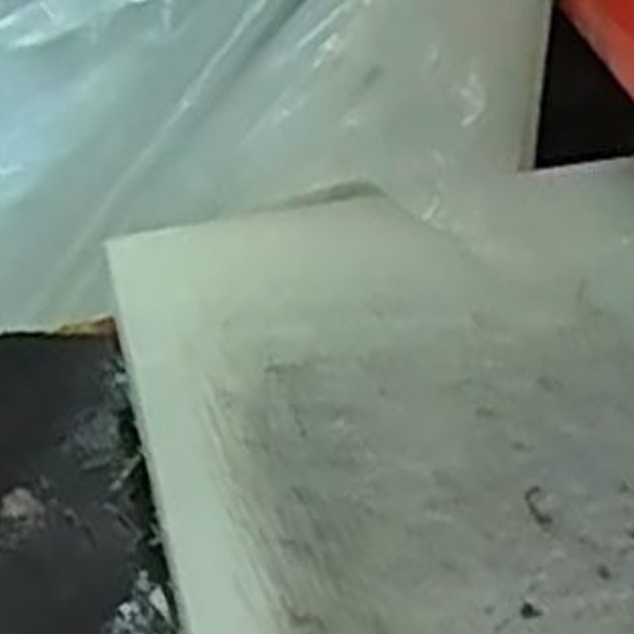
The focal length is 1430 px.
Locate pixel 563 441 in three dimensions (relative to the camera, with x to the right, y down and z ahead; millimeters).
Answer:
(86, 44, 504)

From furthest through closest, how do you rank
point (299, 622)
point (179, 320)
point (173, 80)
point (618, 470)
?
point (173, 80) > point (179, 320) > point (618, 470) > point (299, 622)

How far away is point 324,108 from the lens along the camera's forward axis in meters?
0.612

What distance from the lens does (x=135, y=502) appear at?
1.735ft

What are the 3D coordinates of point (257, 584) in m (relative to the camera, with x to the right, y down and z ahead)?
(-0.019, 0.085, 0.457)

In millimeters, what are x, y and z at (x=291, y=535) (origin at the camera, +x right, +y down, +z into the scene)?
(-8, 72, 473)

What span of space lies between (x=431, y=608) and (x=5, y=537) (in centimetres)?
16.2

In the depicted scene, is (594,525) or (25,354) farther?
(25,354)

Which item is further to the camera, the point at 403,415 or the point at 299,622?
the point at 403,415

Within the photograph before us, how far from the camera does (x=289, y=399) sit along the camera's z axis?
517mm

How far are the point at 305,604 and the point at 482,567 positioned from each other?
0.058 metres

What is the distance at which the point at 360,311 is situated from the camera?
550 mm

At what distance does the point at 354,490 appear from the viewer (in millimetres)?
491

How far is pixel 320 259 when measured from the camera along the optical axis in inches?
22.39

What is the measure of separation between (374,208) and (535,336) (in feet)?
0.290

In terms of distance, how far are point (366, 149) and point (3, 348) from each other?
165 mm

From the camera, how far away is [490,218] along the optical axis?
572 mm

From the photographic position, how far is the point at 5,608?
0.491 meters

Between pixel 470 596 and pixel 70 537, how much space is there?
5.99 inches

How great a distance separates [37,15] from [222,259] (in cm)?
29.5

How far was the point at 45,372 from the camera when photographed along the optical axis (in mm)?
568

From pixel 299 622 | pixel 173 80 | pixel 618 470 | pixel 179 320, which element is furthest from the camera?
pixel 173 80

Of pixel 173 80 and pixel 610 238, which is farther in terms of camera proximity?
pixel 173 80
